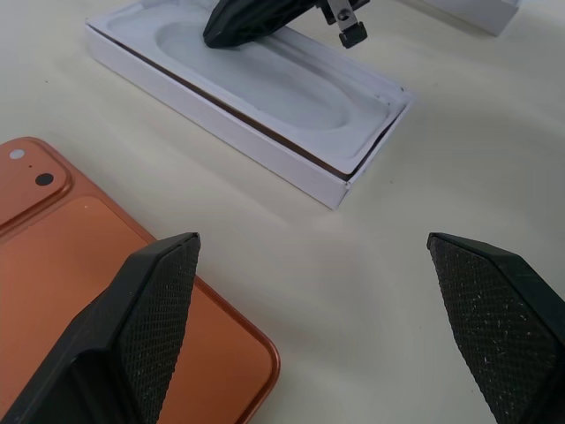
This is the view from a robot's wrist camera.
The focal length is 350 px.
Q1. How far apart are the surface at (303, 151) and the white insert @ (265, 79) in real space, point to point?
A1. 7.9 cm

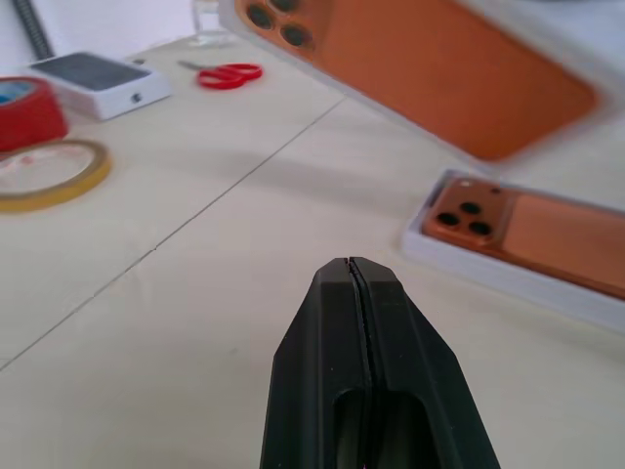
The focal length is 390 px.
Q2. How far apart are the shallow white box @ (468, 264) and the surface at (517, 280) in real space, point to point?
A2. 2.7 cm

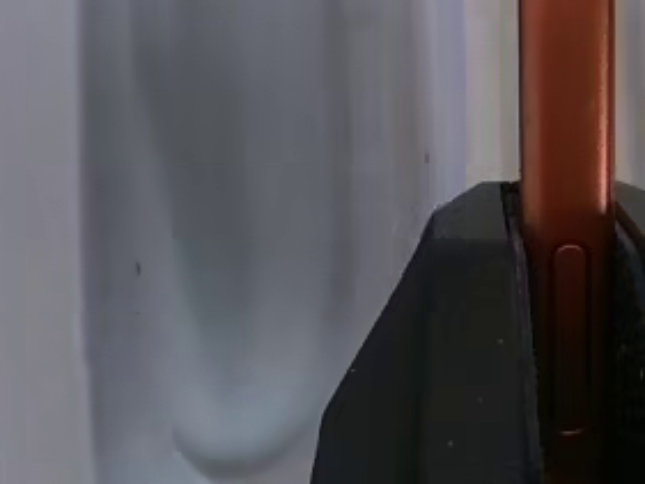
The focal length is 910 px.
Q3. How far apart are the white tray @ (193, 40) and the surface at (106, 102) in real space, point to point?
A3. 2.2 cm

